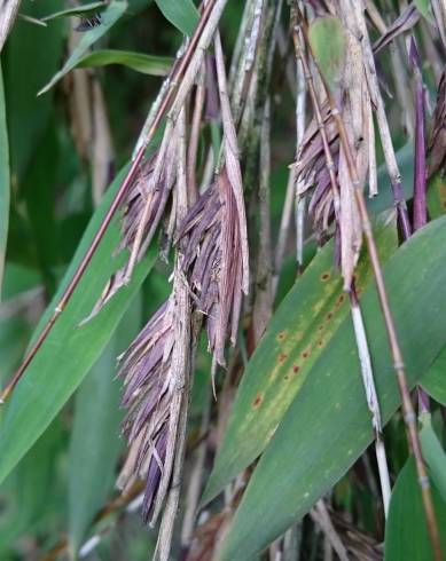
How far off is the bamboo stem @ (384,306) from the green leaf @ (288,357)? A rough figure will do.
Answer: approximately 73 millimetres
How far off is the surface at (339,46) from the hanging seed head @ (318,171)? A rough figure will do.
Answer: approximately 45 millimetres
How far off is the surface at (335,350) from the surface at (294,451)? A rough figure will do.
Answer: approximately 39 millimetres
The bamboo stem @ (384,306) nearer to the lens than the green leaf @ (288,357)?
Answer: yes
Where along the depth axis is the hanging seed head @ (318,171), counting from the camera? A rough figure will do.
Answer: approximately 435 millimetres
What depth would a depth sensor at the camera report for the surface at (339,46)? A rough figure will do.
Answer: approximately 426 millimetres
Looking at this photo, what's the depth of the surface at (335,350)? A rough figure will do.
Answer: approximately 428 millimetres
